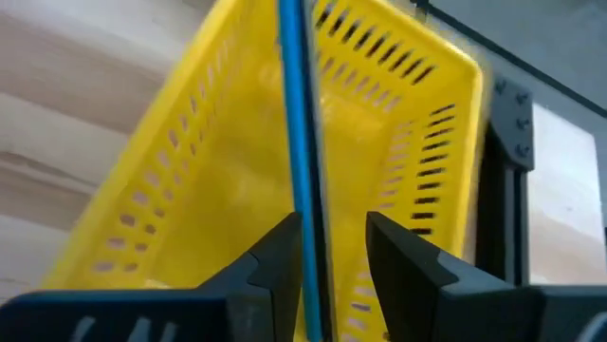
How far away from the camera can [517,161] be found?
190 millimetres

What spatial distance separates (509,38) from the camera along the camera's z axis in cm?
179.3

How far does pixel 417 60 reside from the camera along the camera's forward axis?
5.72 inches

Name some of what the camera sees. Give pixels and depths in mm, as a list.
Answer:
- blue pen [303,142]: 103 mm
- yellow bin [237,180]: 144 mm

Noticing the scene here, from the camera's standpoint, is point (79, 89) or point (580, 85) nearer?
point (79, 89)

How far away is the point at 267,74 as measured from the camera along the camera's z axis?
16.3 centimetres

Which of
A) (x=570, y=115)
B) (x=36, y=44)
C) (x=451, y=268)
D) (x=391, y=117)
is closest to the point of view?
(x=451, y=268)

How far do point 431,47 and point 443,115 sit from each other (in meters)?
0.032

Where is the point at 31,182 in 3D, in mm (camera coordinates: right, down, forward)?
(-106, 4, 116)

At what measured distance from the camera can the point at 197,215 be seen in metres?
0.135

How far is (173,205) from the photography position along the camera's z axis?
0.130 meters

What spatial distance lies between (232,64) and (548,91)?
2263mm

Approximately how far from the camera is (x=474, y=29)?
1.680m

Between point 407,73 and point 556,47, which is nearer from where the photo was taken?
point 407,73

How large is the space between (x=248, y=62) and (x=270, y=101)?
2.2 centimetres

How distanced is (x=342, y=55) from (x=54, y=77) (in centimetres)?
12.7

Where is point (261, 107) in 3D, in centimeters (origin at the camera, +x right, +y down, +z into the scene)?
(-2.4, -3.3, 15.8)

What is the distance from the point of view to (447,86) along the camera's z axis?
0.152m
